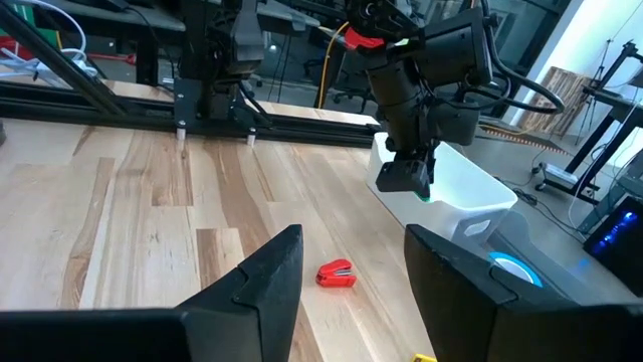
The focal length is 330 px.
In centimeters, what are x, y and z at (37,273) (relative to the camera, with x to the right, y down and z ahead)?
(-23.5, 7.4, 25.9)

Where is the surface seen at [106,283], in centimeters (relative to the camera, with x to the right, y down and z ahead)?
(-18.5, 8.5, 26.9)

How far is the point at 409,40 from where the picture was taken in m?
0.346

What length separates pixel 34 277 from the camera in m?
0.256

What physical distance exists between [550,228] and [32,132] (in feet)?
10.260

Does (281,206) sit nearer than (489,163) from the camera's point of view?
Yes

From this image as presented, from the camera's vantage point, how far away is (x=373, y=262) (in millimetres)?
383

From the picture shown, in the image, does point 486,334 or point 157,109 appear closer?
point 486,334

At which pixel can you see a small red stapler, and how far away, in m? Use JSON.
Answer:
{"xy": [337, 274], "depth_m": 0.332}

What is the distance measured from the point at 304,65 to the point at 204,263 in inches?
139.74

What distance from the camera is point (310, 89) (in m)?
3.643

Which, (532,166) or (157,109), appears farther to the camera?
(532,166)

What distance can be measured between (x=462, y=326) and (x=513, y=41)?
509.1cm

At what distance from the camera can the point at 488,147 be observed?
3922mm

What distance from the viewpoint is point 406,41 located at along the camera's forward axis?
0.354 metres

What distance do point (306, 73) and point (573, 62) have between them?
3530 millimetres

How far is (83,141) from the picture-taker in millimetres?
419

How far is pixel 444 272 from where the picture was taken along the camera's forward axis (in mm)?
77
